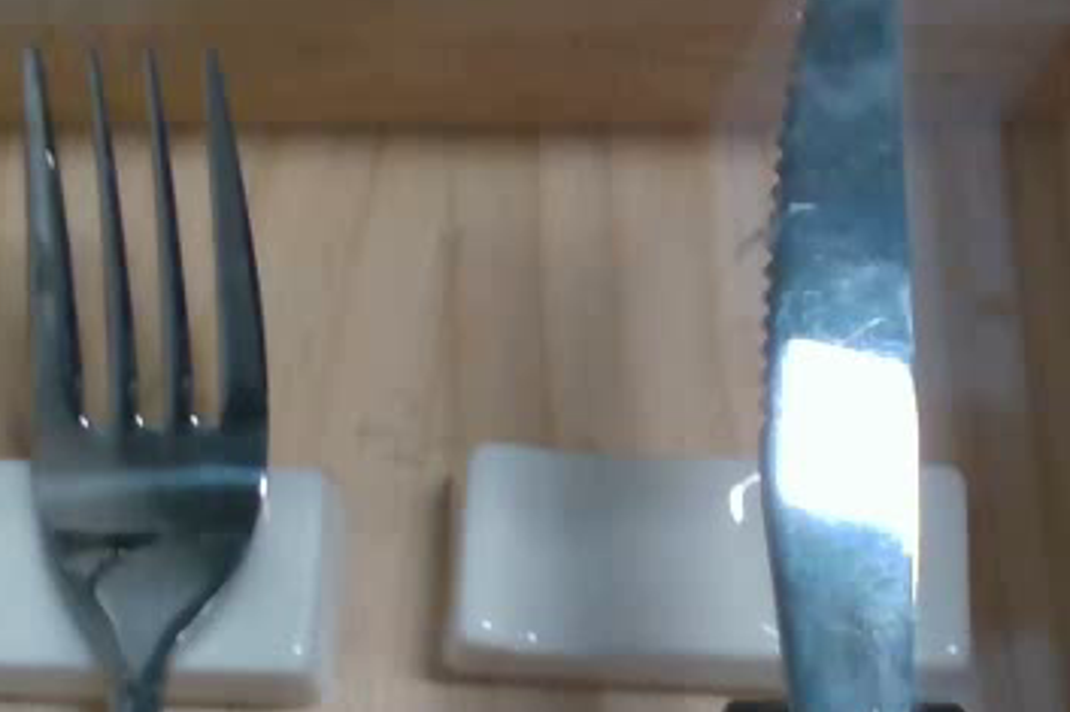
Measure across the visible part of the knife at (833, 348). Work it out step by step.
Physical span ≈ 1.3 cm
Opposite edges: (768, 348), (910, 348)
Span in pixels = 910 − 768 = 142 px
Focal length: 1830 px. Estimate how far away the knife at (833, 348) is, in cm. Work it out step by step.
Depth = focal length × physical span ÷ span in pixels = 1830 × 1.3 ÷ 142 = 16.8 cm
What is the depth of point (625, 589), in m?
0.258
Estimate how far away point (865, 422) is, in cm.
17.5
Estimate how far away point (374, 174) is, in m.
0.297
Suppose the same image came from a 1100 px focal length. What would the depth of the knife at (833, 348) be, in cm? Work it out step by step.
Depth = focal length × physical span ÷ span in pixels = 1100 × 1.3 ÷ 142 = 10.1 cm
